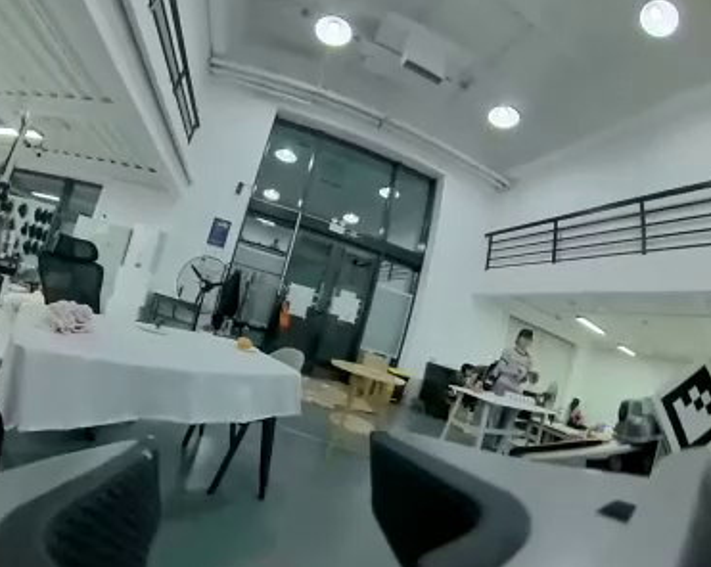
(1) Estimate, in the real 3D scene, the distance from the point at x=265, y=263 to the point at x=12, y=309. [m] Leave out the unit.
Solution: 3.7
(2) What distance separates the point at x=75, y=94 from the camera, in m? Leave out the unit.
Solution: 1.7
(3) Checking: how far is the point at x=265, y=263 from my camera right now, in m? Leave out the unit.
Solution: 4.5
